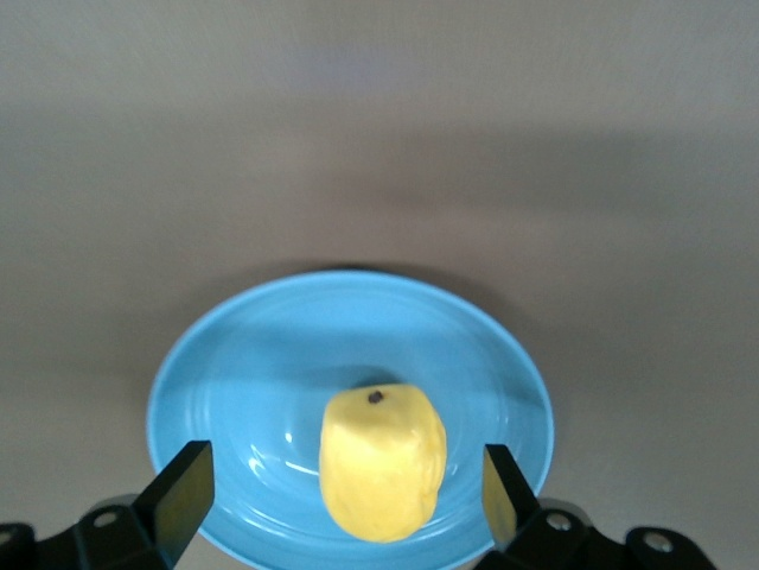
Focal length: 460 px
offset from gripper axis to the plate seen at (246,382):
5.6 centimeters left, 0.4 centimeters up
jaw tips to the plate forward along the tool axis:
6.6 centimeters
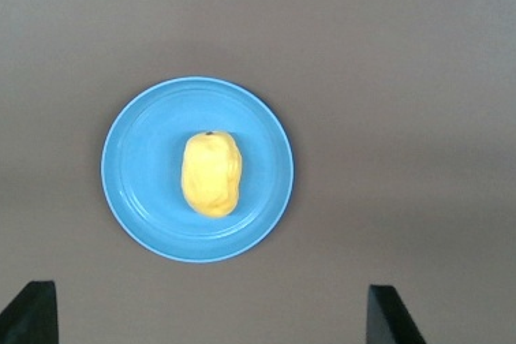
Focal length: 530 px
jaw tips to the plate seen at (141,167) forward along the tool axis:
39.5 centimeters
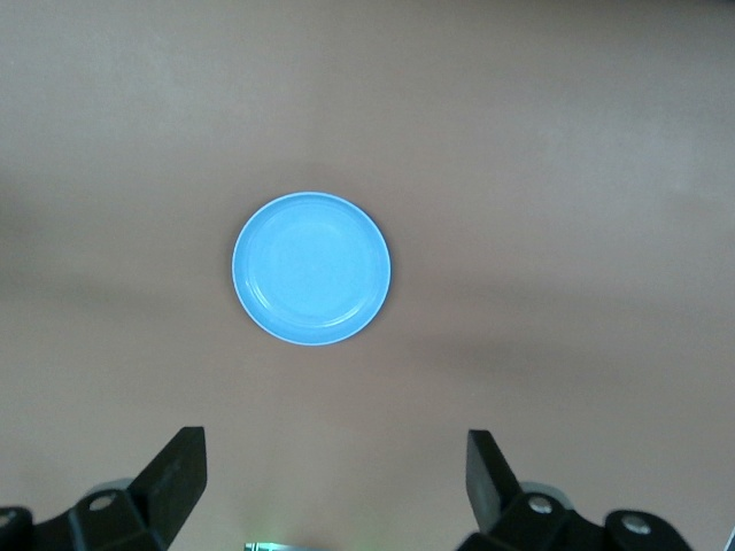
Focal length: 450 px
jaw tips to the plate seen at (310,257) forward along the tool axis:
41.6 centimeters
